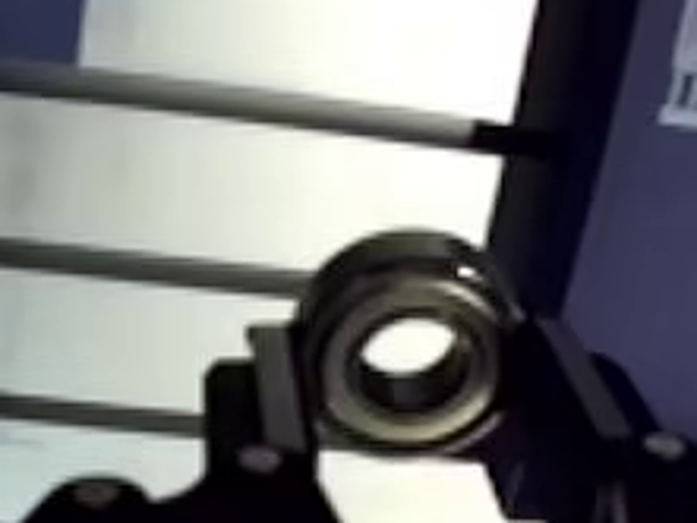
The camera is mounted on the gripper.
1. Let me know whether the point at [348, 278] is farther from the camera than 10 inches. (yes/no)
no
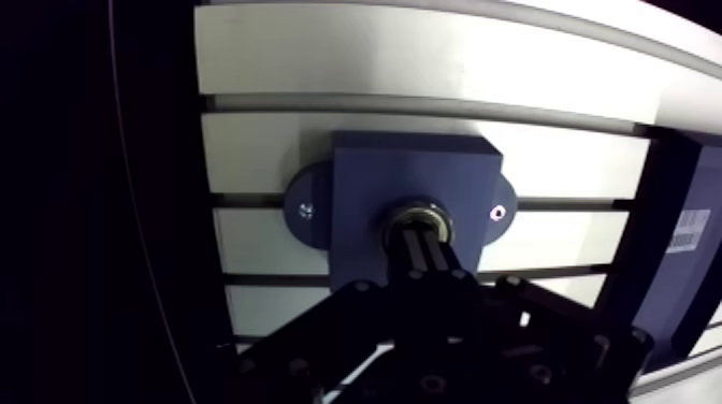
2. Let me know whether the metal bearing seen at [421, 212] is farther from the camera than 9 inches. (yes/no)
no
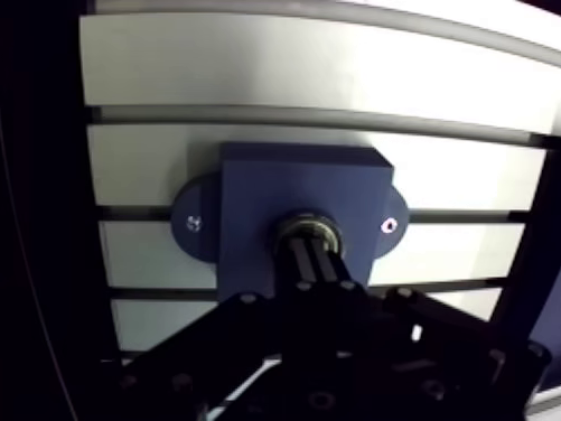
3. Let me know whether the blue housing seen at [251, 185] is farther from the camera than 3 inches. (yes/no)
yes
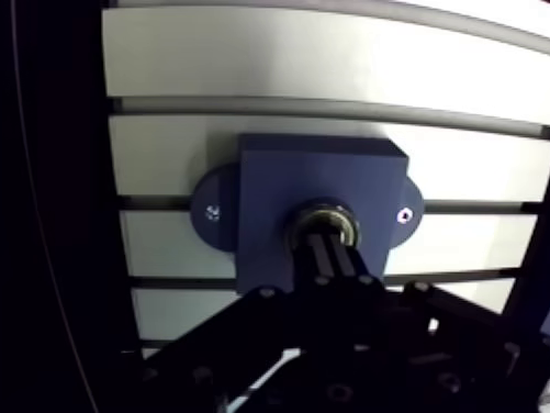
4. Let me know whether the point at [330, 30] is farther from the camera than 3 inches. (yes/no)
yes
